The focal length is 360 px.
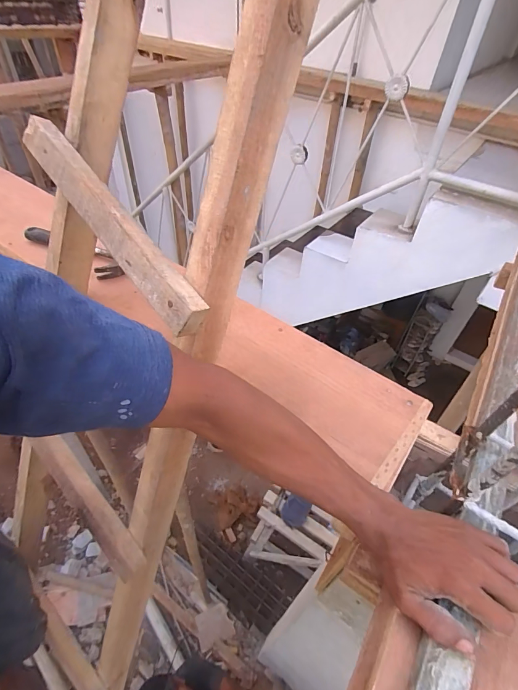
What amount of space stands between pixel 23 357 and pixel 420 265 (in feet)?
5.365

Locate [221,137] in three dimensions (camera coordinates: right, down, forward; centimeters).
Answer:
(-3.6, -19.9, 34.2)

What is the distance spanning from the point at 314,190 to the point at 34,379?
1.834 meters

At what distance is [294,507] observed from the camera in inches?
90.08

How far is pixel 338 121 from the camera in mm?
2149

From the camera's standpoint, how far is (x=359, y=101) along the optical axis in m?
2.139

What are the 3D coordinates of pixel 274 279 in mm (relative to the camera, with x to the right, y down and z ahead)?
(89, -388, 2108)

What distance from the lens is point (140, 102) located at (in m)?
2.026

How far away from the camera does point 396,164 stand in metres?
2.158

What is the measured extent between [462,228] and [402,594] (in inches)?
56.91

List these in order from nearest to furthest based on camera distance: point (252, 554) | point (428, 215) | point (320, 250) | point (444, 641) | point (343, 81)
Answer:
1. point (444, 641)
2. point (428, 215)
3. point (320, 250)
4. point (343, 81)
5. point (252, 554)

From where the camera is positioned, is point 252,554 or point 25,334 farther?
point 252,554

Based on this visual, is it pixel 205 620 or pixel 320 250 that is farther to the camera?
pixel 205 620

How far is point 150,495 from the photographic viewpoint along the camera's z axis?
0.502 meters

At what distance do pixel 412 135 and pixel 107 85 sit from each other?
2119 mm

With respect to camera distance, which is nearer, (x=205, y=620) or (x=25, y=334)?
(x=25, y=334)

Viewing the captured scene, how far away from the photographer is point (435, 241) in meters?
1.479

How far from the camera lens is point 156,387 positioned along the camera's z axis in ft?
0.869

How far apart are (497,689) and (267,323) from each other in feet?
1.528

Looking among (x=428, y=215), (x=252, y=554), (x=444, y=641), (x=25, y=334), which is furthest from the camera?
(x=252, y=554)

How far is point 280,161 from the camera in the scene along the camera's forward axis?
1.752 m

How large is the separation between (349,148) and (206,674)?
2.954 meters

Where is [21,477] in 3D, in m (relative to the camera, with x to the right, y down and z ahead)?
(-0.479, 0.266, 0.718)
